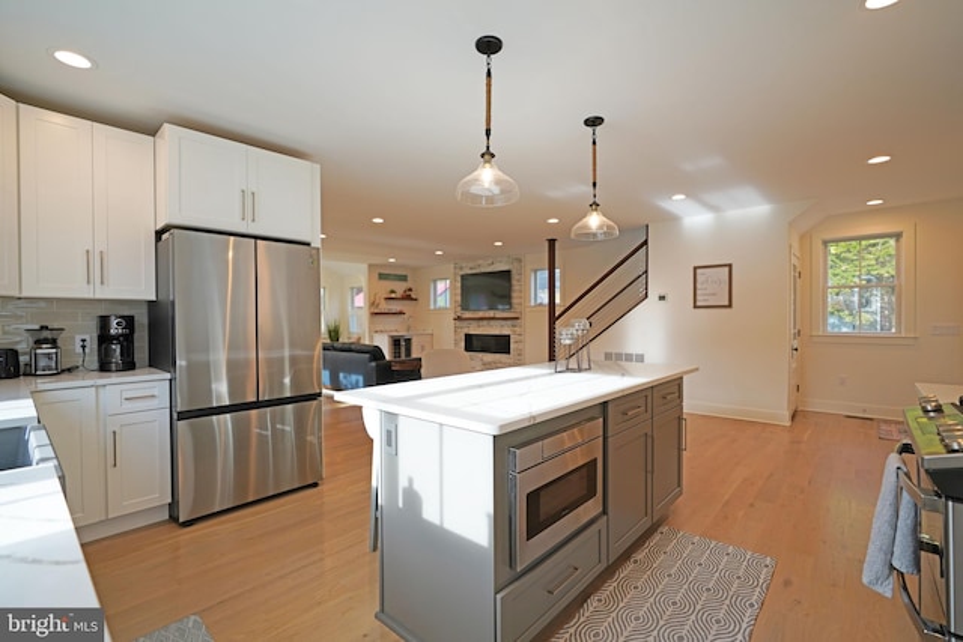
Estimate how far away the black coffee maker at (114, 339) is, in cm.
281.4
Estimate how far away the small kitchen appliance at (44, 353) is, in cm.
262.7
